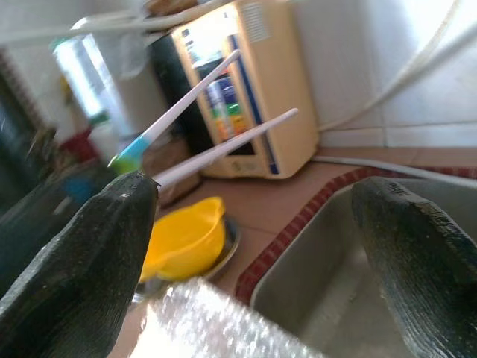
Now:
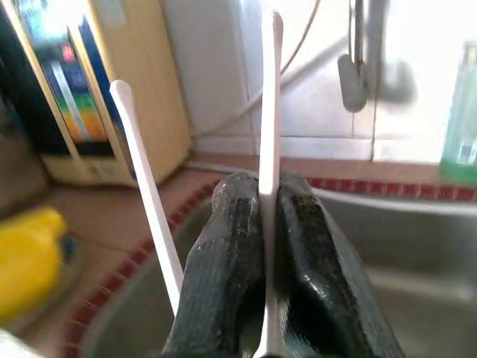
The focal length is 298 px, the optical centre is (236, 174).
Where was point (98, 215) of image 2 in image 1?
[242, 204]
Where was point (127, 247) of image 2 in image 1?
[271, 230]
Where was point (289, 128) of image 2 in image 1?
[428, 117]
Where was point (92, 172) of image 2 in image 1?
[235, 168]
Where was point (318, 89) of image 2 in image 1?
[465, 72]
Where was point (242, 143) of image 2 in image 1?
[372, 135]
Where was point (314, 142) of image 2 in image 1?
[458, 130]
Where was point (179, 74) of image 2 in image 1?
[308, 75]
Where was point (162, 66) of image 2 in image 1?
[294, 69]
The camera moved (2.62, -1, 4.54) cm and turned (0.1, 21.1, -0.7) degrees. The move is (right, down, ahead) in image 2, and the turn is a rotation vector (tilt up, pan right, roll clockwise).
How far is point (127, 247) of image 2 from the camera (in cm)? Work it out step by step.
Match in image 1: (271, 230)
Lens distortion: small
Corrected for the turn = (271, 230) rotated by (-0.1, -21.1, 0.7) degrees = (159, 232)
Shift in x = 159 − 127 = 32 px
Pixels from centre = 159 − 236 = -77 px
Depth = (focal length × move right − pixels from centre × move ahead) / shift = (298 × 2.62 − (-77) × 4.54) / 32 = (780.76 − (-349.58)) / 32 = 1130.34 / 32 = 35.3 cm
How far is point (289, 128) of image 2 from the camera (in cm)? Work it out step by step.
Match in image 1: (428, 117)
Lens distortion: small
Corrected for the turn = (428, 117) rotated by (-0.1, -21.1, 0.7) degrees = (298, 127)
Shift in x = 298 − 289 = 9 px, too small to triangulate
Estimated depth ≈ 48.0 cm
